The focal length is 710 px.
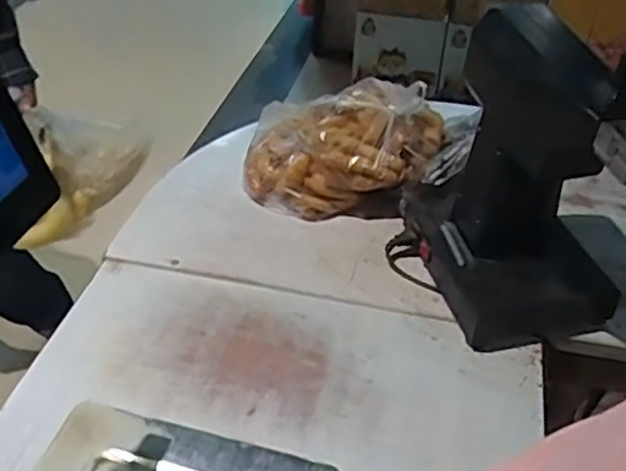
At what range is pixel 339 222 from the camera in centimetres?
109.1

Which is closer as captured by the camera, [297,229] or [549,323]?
[549,323]

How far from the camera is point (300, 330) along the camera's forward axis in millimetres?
946

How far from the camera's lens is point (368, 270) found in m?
1.01

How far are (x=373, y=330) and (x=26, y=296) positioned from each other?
1.04 metres

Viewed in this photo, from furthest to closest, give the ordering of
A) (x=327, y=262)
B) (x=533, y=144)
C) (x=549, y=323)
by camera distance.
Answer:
(x=327, y=262)
(x=549, y=323)
(x=533, y=144)

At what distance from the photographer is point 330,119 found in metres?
1.10

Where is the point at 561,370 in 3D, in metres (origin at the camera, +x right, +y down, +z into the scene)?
(0.333, 0.180, 0.953)

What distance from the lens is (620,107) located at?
670mm

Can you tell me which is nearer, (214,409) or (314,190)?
(214,409)

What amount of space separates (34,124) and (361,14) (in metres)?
1.50

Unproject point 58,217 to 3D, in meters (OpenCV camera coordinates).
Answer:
(-0.503, -0.036, 1.412)

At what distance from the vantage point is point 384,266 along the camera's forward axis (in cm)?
103.2

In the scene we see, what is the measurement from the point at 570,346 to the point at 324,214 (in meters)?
0.41

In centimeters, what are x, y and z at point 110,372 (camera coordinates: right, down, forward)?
(-24.4, 16.5, 86.7)

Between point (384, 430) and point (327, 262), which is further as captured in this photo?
point (327, 262)

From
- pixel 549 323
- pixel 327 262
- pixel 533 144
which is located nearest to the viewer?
pixel 533 144

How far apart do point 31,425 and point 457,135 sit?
0.69m

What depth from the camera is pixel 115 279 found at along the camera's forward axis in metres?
1.01

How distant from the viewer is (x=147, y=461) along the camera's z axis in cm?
62.2

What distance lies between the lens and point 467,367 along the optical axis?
0.88m

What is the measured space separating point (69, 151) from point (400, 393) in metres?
0.88

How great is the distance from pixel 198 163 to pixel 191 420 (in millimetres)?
535
